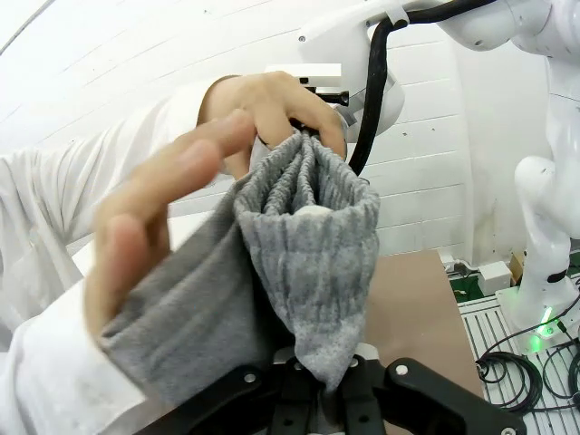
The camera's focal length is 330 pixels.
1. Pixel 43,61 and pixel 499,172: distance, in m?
3.041
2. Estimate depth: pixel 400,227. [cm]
182.1
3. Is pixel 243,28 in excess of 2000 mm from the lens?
No.
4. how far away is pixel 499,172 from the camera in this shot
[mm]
1515
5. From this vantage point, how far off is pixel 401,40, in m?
1.376
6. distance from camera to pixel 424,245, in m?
1.827
